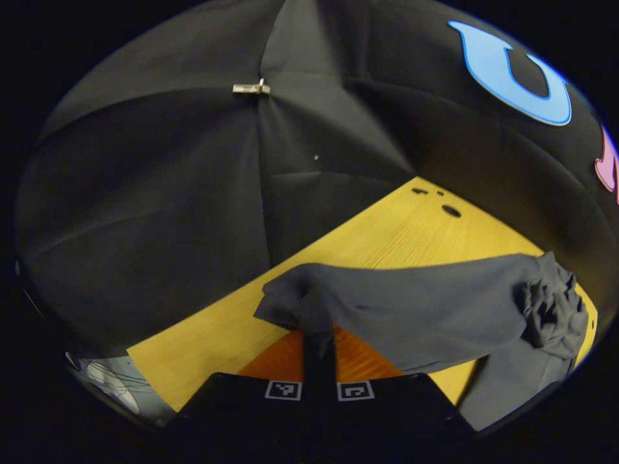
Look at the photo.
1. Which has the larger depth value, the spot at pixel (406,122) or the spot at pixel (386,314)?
the spot at pixel (406,122)
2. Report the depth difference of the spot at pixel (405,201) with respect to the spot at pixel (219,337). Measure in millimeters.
272 millimetres
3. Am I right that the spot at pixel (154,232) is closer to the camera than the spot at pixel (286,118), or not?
yep
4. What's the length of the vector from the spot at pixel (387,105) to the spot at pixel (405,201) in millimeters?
309 millimetres
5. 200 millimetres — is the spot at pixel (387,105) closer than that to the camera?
nope
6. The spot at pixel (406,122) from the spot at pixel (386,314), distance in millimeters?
525 millimetres
